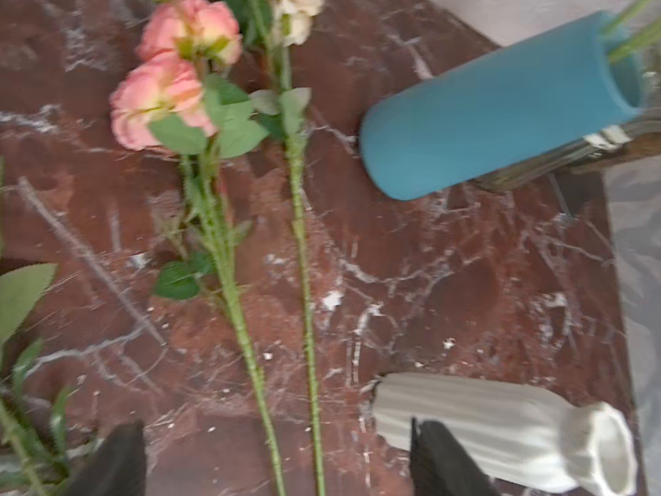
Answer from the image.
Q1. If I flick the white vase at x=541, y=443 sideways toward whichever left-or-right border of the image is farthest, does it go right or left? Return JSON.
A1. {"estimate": "left"}

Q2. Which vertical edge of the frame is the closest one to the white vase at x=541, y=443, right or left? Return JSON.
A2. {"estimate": "right"}

